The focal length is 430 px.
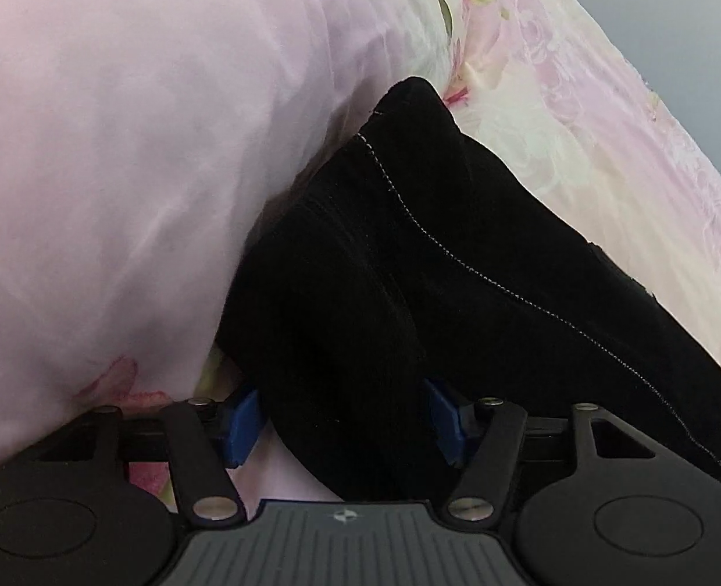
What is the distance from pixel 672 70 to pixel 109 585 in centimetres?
146.3

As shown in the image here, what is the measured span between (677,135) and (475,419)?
725 mm

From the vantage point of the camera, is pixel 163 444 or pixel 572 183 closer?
pixel 163 444

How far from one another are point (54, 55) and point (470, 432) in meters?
0.124

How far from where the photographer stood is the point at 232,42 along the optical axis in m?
0.094

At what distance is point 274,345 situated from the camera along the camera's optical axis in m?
0.126

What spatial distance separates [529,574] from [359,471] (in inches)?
3.77

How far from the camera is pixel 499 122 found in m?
0.300

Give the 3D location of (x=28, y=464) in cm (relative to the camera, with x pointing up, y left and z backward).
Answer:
(-3.4, 6.4, -6.1)

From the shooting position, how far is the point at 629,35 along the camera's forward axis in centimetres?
87.1

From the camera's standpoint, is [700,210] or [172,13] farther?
[700,210]

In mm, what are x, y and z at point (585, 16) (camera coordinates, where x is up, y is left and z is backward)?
(430, -360, -509)

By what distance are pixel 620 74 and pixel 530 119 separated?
0.354 meters

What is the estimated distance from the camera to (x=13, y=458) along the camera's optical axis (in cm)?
6.5

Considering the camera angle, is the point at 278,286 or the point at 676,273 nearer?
the point at 278,286

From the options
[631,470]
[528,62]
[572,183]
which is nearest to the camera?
[631,470]

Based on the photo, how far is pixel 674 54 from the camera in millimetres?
875

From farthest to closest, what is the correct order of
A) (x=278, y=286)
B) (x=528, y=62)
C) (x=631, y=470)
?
1. (x=528, y=62)
2. (x=278, y=286)
3. (x=631, y=470)

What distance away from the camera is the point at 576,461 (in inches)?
2.81

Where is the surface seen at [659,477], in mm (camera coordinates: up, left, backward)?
(-34, -55, -60)

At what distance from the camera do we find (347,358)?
0.126 meters

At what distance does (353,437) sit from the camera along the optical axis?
13.4 centimetres

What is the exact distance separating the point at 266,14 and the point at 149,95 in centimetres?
5.1
